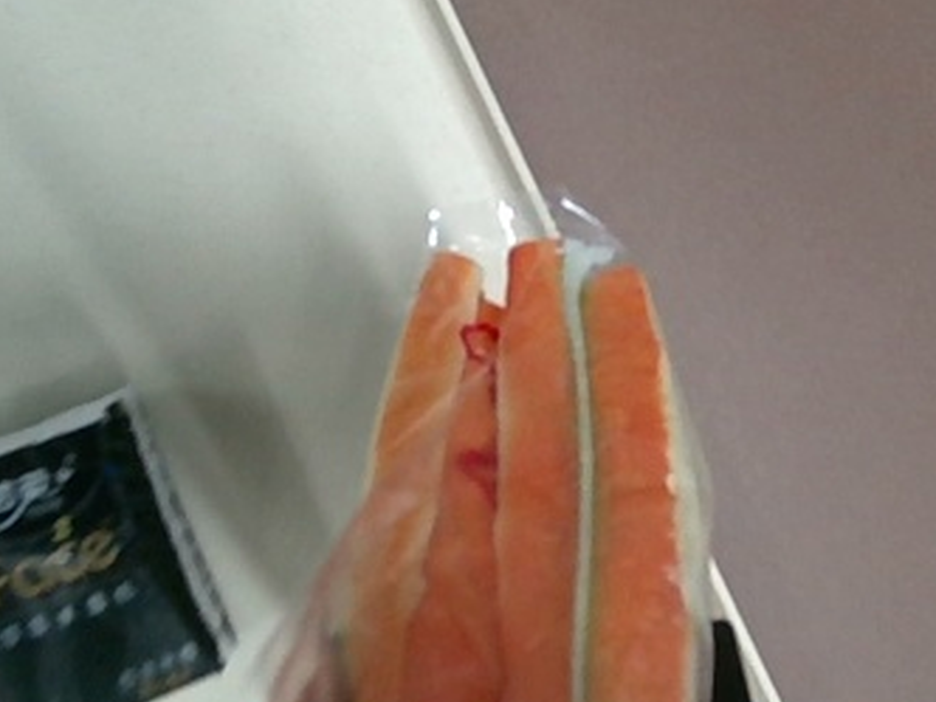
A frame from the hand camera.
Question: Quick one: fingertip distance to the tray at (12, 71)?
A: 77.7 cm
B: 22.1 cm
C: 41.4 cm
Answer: B: 22.1 cm

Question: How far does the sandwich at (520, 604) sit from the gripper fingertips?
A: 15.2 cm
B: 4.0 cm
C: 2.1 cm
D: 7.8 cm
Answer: B: 4.0 cm

